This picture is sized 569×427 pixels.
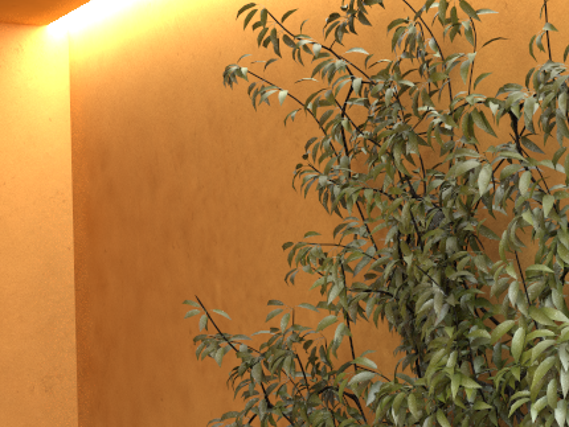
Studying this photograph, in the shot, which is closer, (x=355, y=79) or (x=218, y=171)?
(x=355, y=79)

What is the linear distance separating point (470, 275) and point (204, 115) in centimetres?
242

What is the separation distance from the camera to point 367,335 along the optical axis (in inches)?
159

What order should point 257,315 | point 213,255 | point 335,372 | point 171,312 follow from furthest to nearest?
point 171,312 > point 213,255 > point 257,315 > point 335,372

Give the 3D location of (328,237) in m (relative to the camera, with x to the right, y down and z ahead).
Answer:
(0.16, 0.09, 4.25)

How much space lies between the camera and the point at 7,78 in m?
6.41

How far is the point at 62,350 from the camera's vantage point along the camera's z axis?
6.50 metres

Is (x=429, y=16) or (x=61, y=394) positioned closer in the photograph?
(x=429, y=16)

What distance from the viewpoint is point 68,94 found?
658 centimetres

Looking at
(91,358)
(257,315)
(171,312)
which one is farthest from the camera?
(91,358)

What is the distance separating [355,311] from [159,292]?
222cm

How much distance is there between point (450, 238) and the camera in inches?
123

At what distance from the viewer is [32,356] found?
6.41 meters

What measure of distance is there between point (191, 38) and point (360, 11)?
1.66 metres

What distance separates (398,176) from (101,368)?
2.85m

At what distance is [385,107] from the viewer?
3628 mm

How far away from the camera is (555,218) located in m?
2.88

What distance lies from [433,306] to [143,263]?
9.18 ft

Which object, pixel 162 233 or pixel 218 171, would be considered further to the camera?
pixel 162 233

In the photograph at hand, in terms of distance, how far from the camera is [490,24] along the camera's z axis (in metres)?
3.49

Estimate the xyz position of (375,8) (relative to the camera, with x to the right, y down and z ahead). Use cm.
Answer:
(30, -69, 400)

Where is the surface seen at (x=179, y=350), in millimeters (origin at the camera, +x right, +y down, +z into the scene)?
(-484, 632, 5363)

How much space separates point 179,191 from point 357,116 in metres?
1.47
